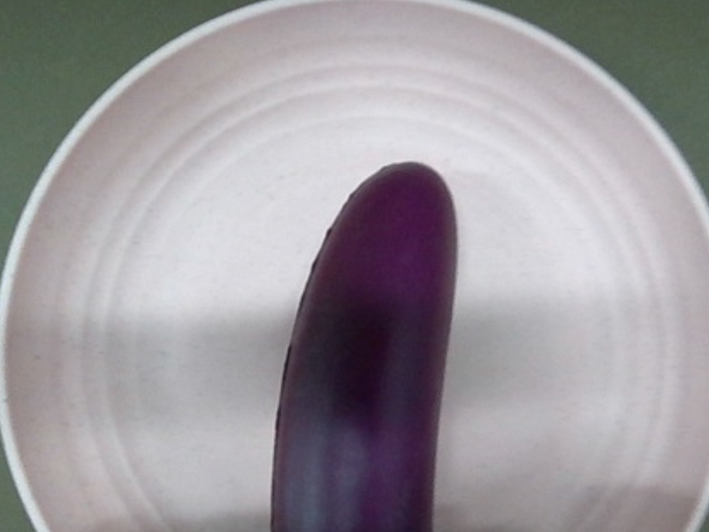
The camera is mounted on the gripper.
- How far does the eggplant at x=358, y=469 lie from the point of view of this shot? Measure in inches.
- Roughly 5.6 inches
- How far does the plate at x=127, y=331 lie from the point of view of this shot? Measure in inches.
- Roughly 7.8 inches
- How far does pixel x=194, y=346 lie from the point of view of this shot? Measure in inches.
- Roughly 7.9 inches
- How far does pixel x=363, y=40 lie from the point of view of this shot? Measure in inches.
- Roughly 7.3 inches
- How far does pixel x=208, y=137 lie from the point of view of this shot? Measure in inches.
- Roughly 7.7 inches
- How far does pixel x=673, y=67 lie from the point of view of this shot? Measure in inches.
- Roughly 7.8 inches
